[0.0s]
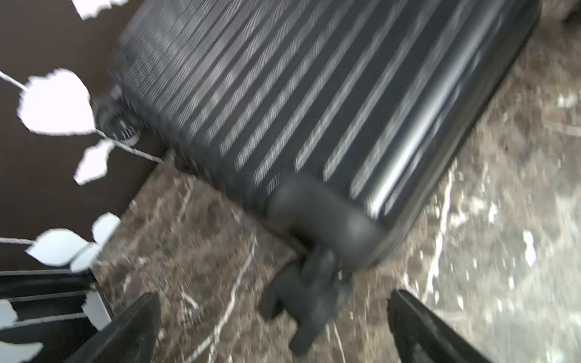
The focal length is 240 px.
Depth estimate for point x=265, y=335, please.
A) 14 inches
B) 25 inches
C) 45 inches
A
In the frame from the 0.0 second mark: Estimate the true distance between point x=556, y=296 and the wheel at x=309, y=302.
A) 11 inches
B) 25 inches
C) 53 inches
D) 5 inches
A
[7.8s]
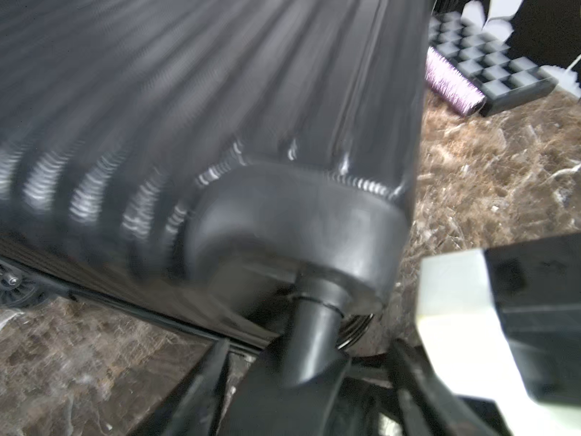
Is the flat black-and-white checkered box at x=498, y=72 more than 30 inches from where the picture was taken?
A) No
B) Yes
A
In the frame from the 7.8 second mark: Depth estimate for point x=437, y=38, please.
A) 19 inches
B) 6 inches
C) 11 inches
A
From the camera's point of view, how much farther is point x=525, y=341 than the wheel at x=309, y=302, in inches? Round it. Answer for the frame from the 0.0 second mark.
5 inches.
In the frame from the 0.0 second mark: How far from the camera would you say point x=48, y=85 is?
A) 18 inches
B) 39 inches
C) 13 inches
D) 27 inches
C
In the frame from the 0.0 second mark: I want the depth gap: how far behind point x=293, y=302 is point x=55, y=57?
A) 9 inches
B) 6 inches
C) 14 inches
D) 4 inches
B
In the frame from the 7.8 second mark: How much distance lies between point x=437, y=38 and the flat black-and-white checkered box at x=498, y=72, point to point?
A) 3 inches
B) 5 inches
B
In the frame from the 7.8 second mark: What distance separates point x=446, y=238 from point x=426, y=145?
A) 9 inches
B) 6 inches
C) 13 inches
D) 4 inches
B
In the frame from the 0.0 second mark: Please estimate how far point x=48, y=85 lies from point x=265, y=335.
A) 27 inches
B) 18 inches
B
